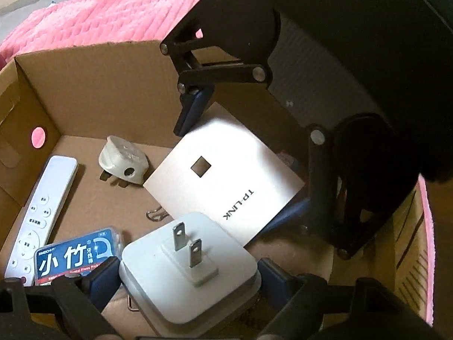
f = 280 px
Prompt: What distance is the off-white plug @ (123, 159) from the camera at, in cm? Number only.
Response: 22.9

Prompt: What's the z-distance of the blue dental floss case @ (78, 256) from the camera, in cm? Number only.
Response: 20.0

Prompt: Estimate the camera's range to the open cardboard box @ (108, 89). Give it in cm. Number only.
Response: 23.1

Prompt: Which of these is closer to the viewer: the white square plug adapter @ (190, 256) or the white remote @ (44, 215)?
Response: white square plug adapter

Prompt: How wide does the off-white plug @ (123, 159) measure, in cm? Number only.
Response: 4.5

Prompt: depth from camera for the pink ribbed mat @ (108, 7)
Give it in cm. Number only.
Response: 49.7

